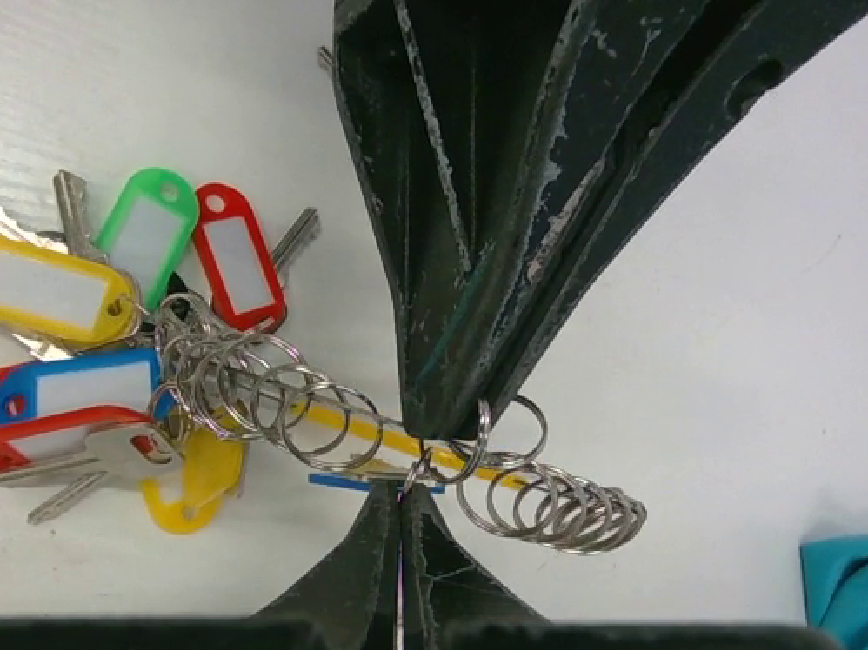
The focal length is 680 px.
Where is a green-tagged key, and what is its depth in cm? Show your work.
Pixel: (145, 233)
Opposite edges: (128, 272), (173, 172)
Span in the image = √((173 - 128)² + (272 - 172)²) = 110 px
Real span ≈ 3.3 cm
Distance from the camera = focal length × real span / span in the image = 680 × 3.3 / 110 = 20.4 cm
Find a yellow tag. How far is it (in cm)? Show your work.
Pixel: (30, 287)
Opposite edges: (25, 329), (47, 250)
Span in the image = √((47 - 25)² + (329 - 250)²) = 82 px
Real span ≈ 2.2 cm
Distance from the camera = focal length × real span / span in the image = 680 × 2.2 / 82 = 18.2 cm
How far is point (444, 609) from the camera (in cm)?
8.1
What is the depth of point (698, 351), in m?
0.356
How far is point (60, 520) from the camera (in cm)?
19.1
